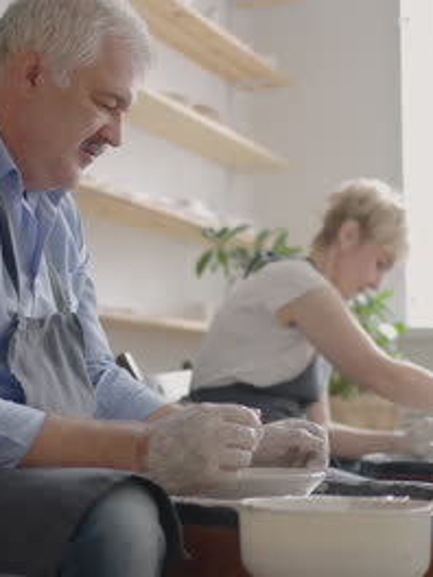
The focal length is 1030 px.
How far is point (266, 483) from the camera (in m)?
1.104
